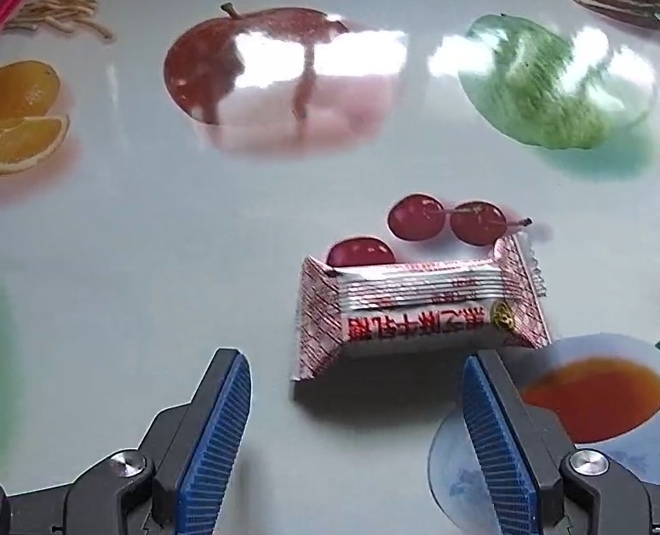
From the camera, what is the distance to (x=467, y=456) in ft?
0.421

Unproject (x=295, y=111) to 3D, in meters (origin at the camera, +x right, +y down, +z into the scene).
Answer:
(-0.013, -0.058, 0.189)

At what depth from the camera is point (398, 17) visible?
0.728 feet

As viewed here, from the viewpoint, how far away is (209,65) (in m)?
0.202

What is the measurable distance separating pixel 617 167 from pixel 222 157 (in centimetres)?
14.9

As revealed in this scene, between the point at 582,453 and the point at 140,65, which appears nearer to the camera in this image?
the point at 582,453

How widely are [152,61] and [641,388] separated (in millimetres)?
222

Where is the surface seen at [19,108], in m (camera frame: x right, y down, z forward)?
(-0.135, -0.066, 0.190)

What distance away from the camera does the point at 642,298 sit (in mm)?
151

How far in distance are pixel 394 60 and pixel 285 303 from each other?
11.8 cm

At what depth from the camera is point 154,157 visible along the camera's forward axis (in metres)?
0.176

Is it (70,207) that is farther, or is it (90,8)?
(90,8)

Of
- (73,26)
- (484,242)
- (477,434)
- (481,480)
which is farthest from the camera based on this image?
(73,26)

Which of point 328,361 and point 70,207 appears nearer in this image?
point 328,361

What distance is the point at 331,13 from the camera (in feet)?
0.730

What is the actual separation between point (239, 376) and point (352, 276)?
4.1 centimetres

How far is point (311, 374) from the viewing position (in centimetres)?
13.4

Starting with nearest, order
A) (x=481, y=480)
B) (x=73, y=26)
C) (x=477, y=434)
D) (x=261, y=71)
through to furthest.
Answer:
1. (x=477, y=434)
2. (x=481, y=480)
3. (x=261, y=71)
4. (x=73, y=26)

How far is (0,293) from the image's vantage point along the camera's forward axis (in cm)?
14.7

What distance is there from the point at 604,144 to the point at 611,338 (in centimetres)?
8.5

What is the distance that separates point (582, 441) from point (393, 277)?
7.1 cm

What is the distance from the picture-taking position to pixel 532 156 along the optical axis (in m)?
0.180

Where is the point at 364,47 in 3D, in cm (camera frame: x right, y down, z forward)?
(1.4, -9.4, 20.9)
